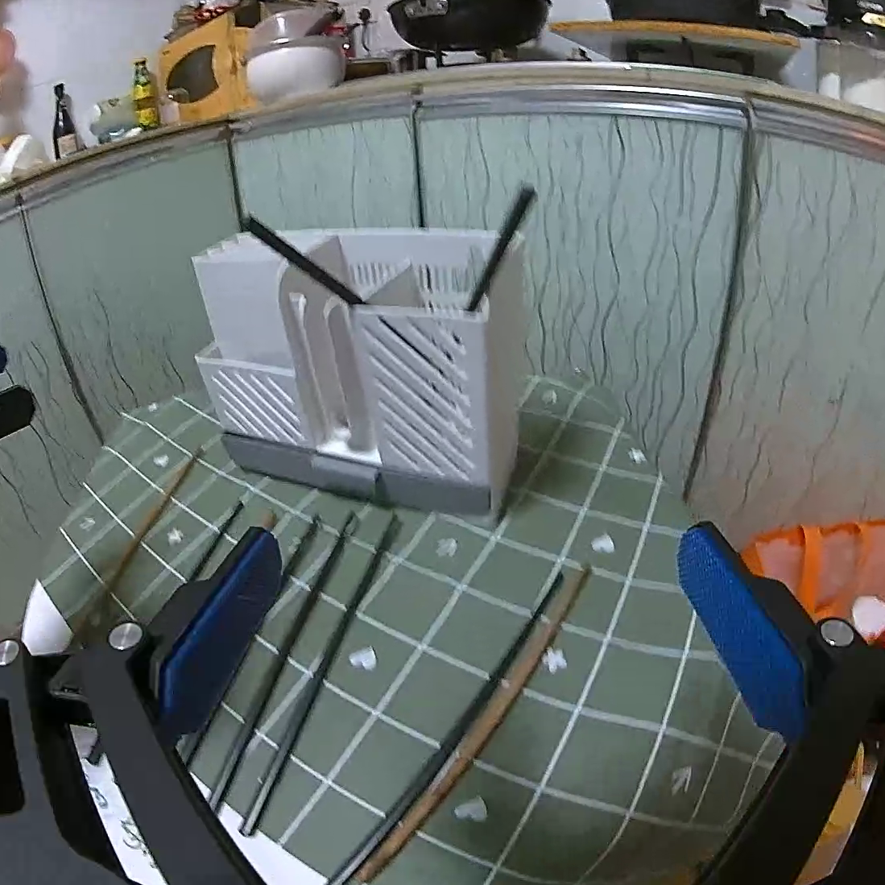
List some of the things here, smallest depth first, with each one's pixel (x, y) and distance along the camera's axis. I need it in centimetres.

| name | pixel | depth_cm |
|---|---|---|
| black chopstick | [274, 771] | 19.0 |
| black chopstick | [250, 225] | 22.0 |
| brown wooden chopstick | [497, 709] | 22.6 |
| white bowl | [309, 64] | 67.9 |
| yellow bottle | [144, 95] | 94.8 |

